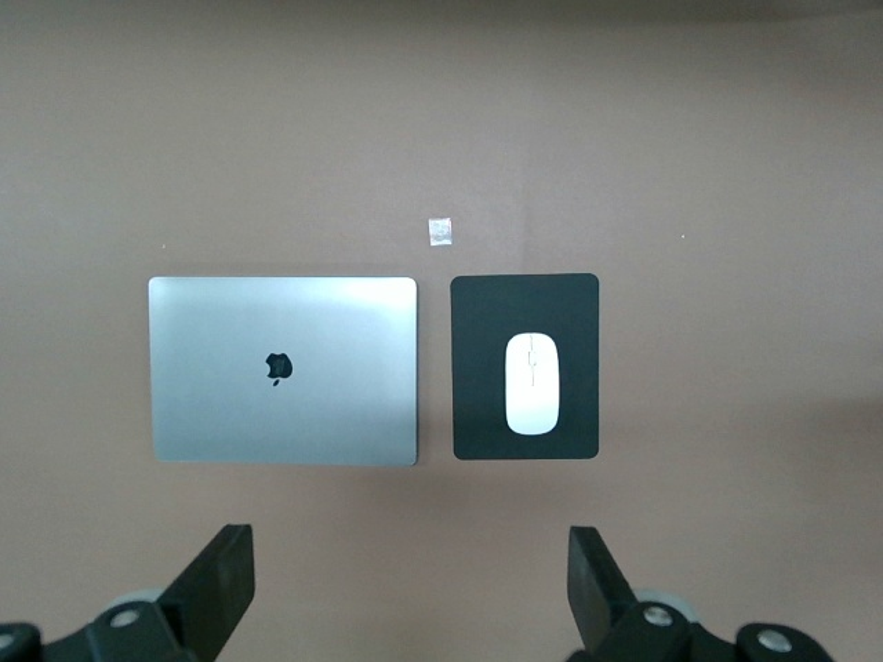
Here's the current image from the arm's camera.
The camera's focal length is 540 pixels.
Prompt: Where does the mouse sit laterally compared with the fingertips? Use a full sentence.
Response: Laterally, the mouse lies away from the gripper tips by 105 millimetres to the right.

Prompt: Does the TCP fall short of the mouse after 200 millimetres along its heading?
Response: Yes.

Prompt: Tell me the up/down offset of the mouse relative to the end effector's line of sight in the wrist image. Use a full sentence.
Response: Looking through the wrist camera, the vertical separation between the gripper's forward line and the mouse is 7 millimetres up.

